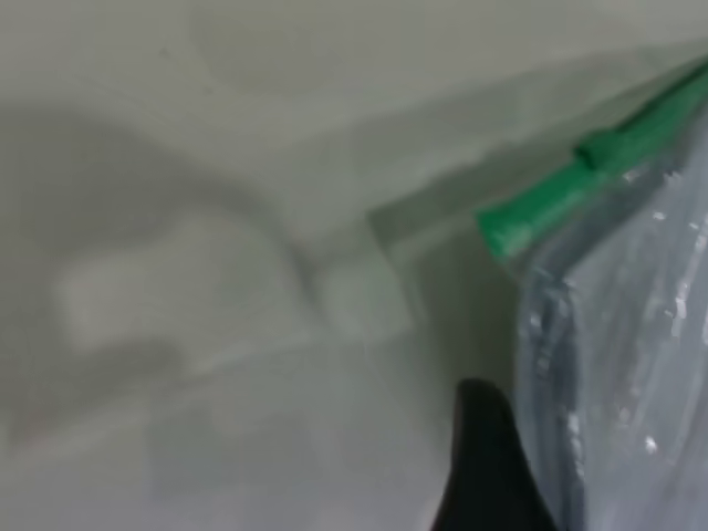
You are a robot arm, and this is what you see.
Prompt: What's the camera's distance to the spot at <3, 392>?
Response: 11.2 centimeters

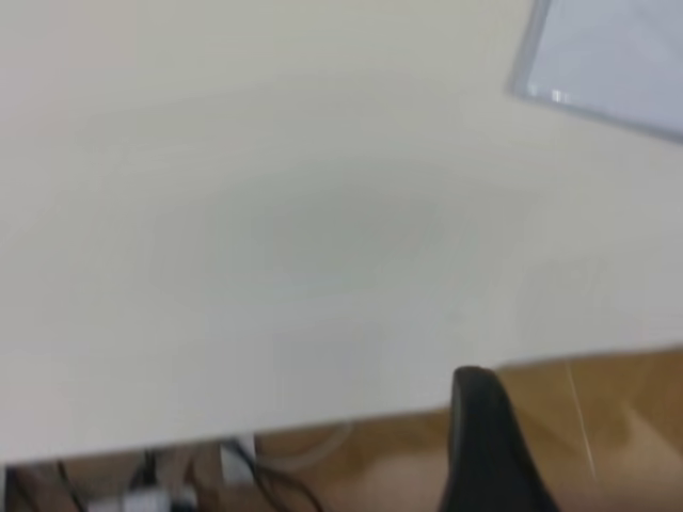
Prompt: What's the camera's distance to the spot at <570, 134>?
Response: 48.3 centimeters

